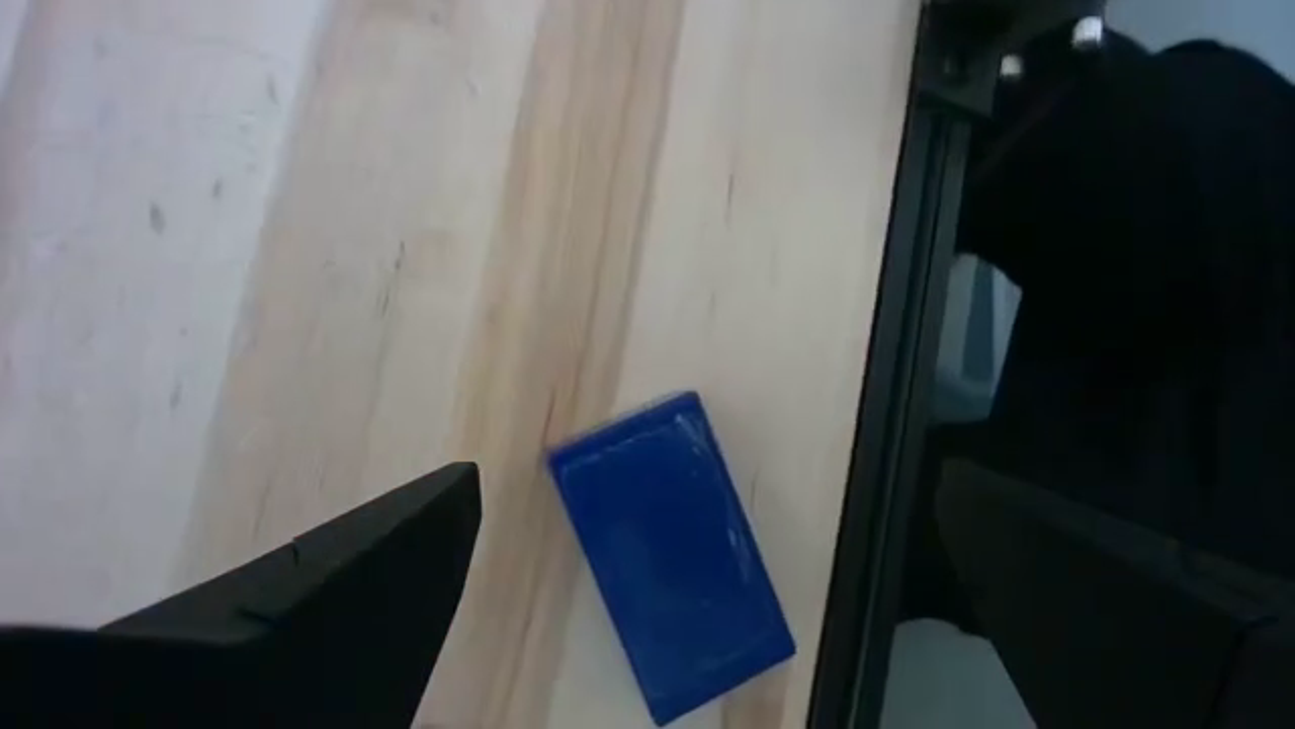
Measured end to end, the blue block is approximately 6.1cm.
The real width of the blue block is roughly 3.4cm.
